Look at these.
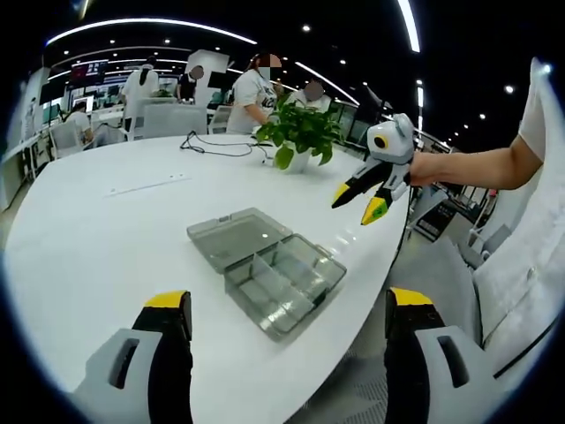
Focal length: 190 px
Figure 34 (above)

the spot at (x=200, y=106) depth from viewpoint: 1022 millimetres
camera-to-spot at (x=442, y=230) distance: 2184 millimetres
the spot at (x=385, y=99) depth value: 4121 millimetres
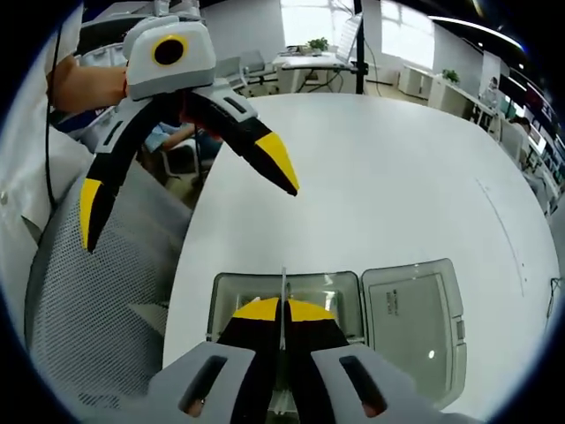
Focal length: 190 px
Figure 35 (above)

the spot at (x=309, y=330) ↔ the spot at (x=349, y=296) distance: 81 millimetres
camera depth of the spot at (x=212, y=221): 239 millimetres
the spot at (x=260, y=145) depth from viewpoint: 125 millimetres
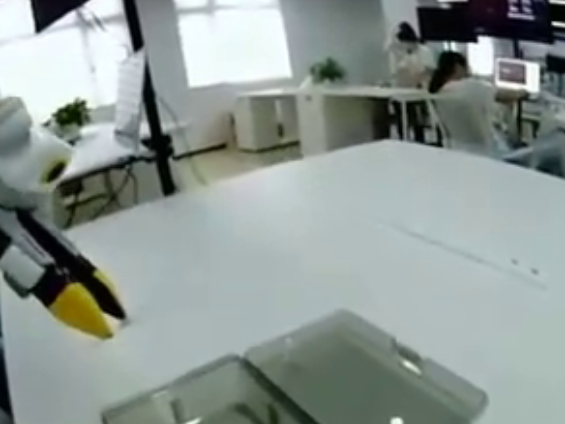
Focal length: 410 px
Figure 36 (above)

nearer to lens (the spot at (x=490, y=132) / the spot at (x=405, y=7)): the spot at (x=490, y=132)
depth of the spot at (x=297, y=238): 613 millimetres
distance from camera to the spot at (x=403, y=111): 3828 millimetres
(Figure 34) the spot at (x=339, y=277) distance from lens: 275 millimetres
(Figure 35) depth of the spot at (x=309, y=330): 71 millimetres
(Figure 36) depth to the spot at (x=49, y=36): 4060 millimetres
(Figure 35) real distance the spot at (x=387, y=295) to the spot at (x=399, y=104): 669 millimetres
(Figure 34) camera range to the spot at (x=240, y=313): 222 millimetres
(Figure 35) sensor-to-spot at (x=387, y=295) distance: 132 millimetres
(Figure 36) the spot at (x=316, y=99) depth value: 3970 millimetres
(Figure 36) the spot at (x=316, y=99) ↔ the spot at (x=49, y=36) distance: 3216 millimetres
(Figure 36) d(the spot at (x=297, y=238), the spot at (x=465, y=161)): 671 millimetres
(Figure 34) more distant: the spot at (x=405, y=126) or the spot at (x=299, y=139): the spot at (x=299, y=139)
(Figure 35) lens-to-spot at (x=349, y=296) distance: 138 millimetres
